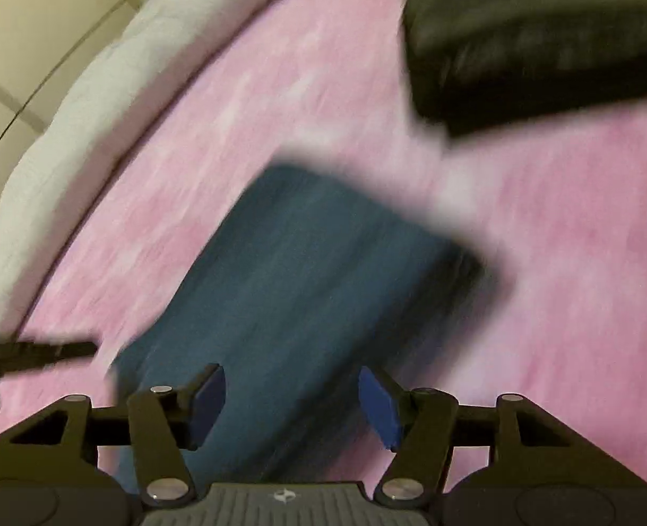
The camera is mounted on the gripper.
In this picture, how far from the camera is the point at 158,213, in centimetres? 52.2 cm
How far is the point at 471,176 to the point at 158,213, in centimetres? 41.6 cm
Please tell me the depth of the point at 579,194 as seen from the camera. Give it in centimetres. 24.5 cm
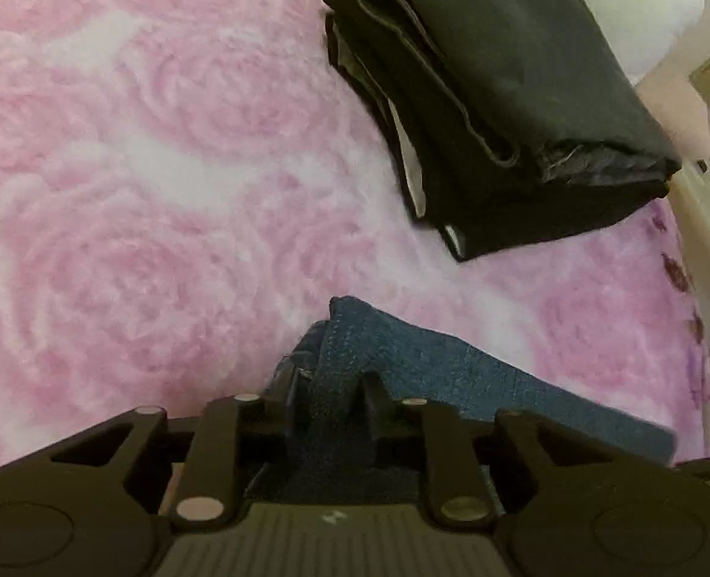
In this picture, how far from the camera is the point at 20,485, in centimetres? 5.7 cm
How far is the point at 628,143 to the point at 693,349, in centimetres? 22.0 cm
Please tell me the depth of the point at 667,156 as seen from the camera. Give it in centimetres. 31.3 cm
